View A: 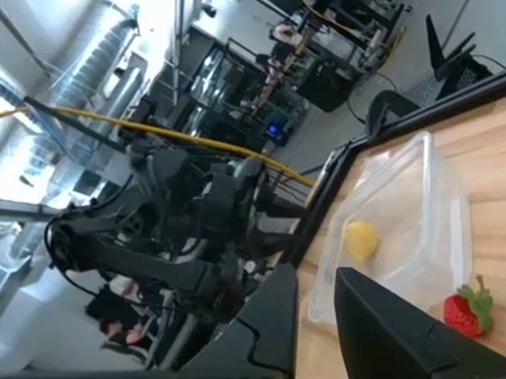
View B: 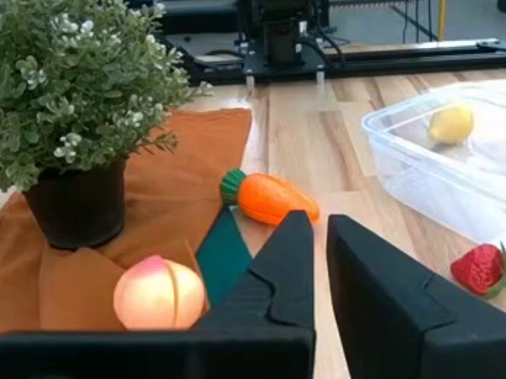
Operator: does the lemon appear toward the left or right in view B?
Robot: right
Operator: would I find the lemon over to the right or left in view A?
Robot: right
